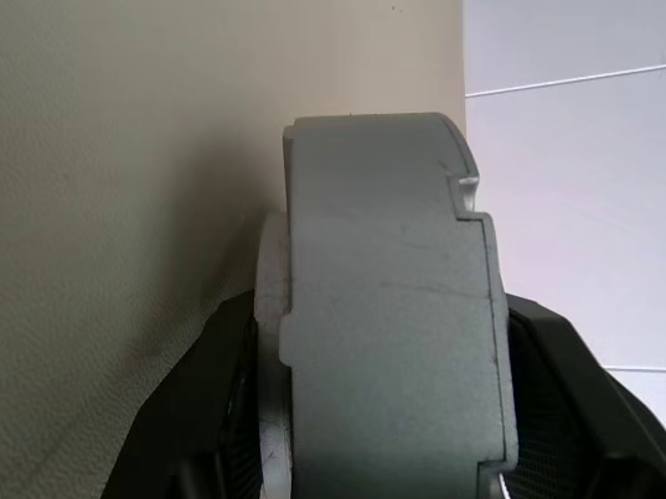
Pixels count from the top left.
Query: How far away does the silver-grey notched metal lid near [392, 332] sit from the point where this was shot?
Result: 0.066 m
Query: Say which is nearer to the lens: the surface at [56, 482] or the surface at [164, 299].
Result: the surface at [56, 482]
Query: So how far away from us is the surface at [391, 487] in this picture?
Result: 0.063 m
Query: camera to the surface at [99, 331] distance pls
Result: 0.080 m
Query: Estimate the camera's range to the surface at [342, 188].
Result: 0.075 m
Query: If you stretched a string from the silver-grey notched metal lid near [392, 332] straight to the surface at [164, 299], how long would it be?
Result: 0.049 m
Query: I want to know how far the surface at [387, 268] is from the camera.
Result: 0.069 m
